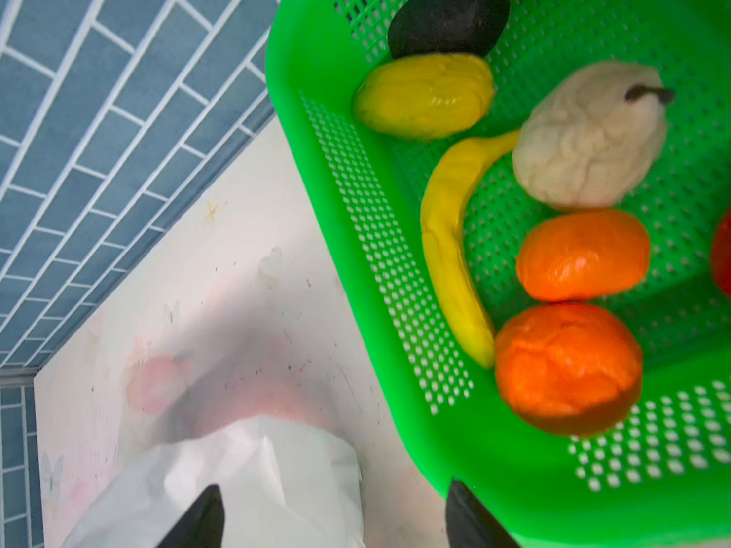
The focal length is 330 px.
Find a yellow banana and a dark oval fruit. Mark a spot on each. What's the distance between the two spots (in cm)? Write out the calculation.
Yellow banana: at (460, 169), depth ≈ 23.7 cm
Dark oval fruit: at (434, 25), depth ≈ 23.5 cm
Offset across the image ≈ 9.6 cm
Depth offset = 23.7 - 23.5 = 0.2 cm
Total distance = √(offset across the image² + depth offset²) = √(9.6² + 0.2²) = 9.6 cm
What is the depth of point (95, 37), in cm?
29.6
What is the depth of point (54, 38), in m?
0.287
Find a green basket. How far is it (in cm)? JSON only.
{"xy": [687, 475], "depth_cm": 13.0}
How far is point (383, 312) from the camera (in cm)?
20.2
